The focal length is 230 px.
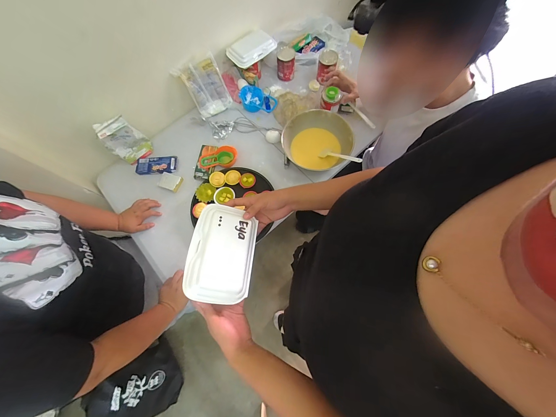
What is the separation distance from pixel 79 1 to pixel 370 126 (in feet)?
2.849

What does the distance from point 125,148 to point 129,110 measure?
142 millimetres

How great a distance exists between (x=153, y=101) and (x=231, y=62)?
31.5 centimetres

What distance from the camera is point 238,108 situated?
2.887 feet

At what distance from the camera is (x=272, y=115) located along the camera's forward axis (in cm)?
88.4

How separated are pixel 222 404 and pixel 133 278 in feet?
2.982

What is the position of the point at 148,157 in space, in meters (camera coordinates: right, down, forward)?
(-0.459, -0.180, 0.831)

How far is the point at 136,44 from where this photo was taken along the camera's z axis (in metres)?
0.694

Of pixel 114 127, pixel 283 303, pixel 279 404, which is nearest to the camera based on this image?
pixel 279 404

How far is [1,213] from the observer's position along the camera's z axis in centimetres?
42.4

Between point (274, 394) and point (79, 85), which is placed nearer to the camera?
point (274, 394)

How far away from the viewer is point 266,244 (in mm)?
1338

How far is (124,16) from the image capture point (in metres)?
0.619

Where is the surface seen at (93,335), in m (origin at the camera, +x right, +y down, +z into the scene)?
(-0.382, 0.262, 0.483)

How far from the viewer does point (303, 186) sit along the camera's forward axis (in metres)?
0.500

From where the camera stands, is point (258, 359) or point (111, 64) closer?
point (258, 359)

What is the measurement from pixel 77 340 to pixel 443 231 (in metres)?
0.632

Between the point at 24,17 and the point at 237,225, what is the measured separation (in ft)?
2.276

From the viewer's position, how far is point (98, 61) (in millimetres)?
681

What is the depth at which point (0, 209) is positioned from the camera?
0.426 meters

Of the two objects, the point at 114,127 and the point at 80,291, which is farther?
the point at 114,127

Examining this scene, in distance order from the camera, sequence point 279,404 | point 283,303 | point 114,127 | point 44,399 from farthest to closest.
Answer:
point 283,303, point 114,127, point 44,399, point 279,404

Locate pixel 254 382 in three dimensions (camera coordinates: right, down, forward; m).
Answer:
(-0.039, 0.284, 0.381)
